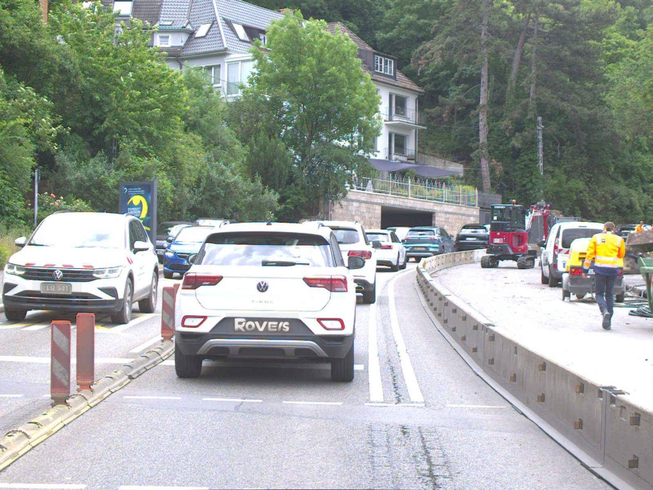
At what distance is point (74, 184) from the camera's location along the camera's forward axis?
47.1m

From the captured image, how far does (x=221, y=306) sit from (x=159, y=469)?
162 inches

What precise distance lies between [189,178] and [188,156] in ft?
4.70

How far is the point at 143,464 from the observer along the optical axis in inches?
354

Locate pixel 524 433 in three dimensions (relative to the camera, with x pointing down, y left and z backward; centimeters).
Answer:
(143, -150, -1066)

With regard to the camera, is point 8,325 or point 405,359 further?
point 8,325

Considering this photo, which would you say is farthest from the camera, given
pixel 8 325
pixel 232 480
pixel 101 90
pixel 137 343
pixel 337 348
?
pixel 101 90

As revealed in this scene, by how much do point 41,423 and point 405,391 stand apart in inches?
156

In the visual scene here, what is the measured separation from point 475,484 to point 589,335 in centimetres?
1305

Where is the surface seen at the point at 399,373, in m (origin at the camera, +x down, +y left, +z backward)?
(1.37, -0.79, -15.00)

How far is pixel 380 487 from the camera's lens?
8408 millimetres

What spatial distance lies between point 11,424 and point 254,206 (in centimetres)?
5482

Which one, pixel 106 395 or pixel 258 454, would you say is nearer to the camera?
pixel 258 454

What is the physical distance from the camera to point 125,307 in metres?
20.6

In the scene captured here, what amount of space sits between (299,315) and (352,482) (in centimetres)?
431

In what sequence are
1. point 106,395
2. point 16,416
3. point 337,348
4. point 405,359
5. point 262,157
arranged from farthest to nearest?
point 262,157, point 405,359, point 337,348, point 106,395, point 16,416

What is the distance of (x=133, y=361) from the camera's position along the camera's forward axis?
50.8ft

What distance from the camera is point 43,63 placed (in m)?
46.7

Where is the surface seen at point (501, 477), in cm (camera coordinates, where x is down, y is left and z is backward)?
(144, -109, -872)

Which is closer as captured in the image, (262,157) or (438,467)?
(438,467)

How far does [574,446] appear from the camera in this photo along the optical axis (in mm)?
9985

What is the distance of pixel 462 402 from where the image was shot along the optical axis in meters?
12.4

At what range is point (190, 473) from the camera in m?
8.60
